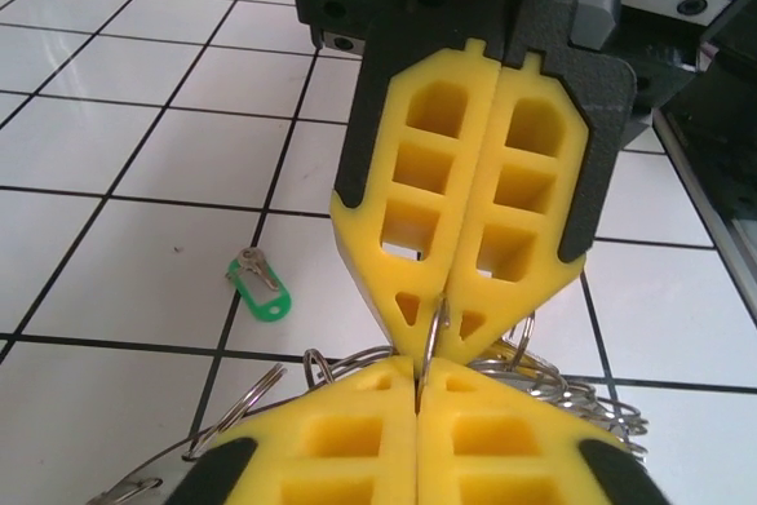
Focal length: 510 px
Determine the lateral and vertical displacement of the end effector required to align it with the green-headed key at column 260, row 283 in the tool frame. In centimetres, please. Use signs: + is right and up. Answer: [-8.6, -9.6]
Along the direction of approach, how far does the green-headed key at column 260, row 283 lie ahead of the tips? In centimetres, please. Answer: 16.4
